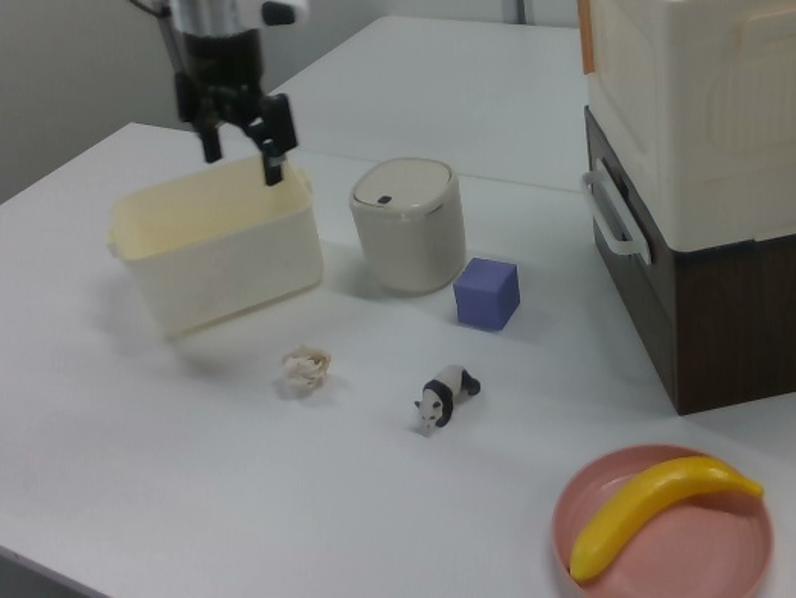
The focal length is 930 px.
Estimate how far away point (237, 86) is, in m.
0.94
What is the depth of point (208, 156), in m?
1.03
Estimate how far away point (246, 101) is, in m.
0.95
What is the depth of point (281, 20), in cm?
91.4
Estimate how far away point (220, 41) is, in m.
0.92
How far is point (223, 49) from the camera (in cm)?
91.2
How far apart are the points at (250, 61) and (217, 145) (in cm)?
14.3
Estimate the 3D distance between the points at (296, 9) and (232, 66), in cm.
8.6
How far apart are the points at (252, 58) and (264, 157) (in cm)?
10.4
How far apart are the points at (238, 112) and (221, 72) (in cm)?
4.9
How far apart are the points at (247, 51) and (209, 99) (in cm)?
7.7
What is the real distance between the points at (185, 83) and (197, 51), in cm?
8.6
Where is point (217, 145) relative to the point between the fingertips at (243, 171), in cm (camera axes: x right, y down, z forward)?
-3.3, -3.0, 1.6
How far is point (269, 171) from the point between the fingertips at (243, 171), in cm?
5.2
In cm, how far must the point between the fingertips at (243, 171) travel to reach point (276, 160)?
6.1
